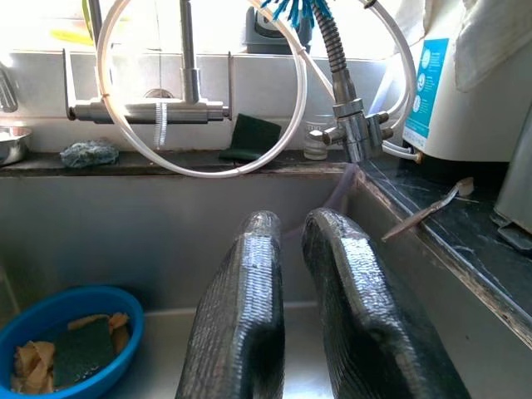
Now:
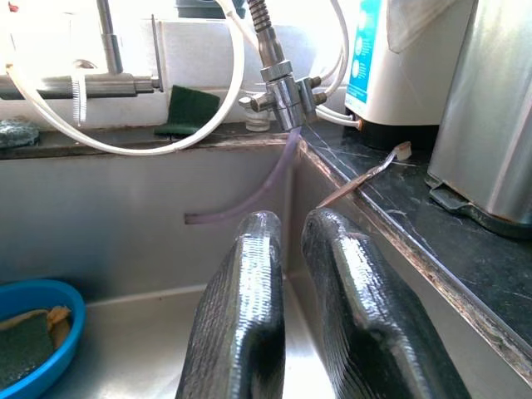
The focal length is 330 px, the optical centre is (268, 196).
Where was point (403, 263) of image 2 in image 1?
[474, 302]
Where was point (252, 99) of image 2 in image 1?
[324, 133]
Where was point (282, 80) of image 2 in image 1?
[353, 116]
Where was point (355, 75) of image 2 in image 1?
[416, 109]
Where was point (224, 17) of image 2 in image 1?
[290, 53]
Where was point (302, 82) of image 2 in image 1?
[371, 118]
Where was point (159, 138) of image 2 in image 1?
[223, 162]
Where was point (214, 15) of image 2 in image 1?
[282, 51]
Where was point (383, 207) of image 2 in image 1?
[450, 243]
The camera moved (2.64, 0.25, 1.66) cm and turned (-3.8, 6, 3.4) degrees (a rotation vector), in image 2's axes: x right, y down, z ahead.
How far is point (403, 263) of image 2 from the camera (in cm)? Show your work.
In image 1: (474, 302)
Lens distortion: small
Corrected for the turn = (474, 302) rotated by (3.8, -6, -3.4) degrees = (431, 263)
Parallax in x = 431 − 403 = 28 px
Pixels from centre = 431 − 268 = 163 px
Depth = (focal length × move right − pixels from centre × move ahead) / parallax = (330 × 2.64 − 163 × 1.66) / 28 = (871.2 − 270.58) / 28 = 600.62 / 28 = 21.5 cm
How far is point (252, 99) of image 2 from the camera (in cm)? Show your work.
In image 1: (324, 133)
Lens distortion: small
Corrected for the turn = (324, 133) rotated by (3.8, -6, -3.4) degrees = (285, 109)
Parallax in x = 285 − 252 = 33 px
Pixels from centre = 285 − 268 = 17 px
Depth = (focal length × move right − pixels from centre × move ahead) / parallax = (330 × 2.64 − 17 × 1.66) / 33 = (871.2 − 28.22) / 33 = 842.98 / 33 = 25.5 cm
